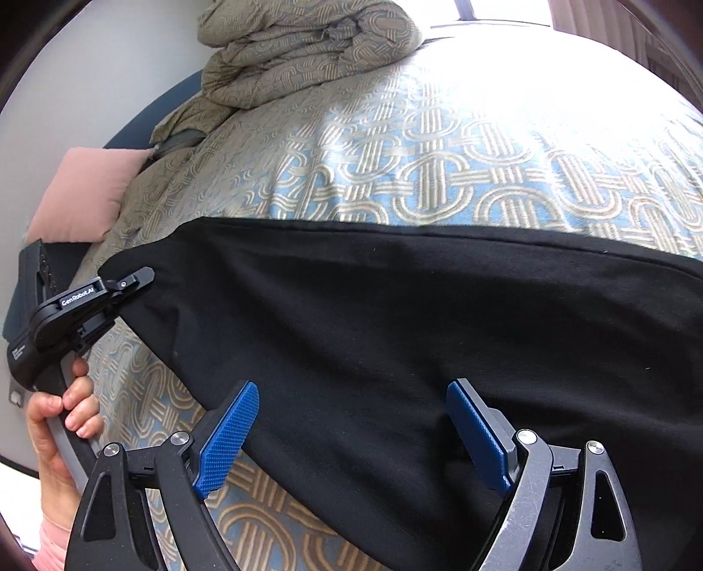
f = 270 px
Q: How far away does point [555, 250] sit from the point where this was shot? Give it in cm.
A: 12.5
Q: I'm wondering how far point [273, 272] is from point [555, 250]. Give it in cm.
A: 19.3
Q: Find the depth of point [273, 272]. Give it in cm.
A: 19.9
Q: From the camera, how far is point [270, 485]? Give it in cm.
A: 13.1
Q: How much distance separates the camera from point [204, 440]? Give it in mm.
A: 70
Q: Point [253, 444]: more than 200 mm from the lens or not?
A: no
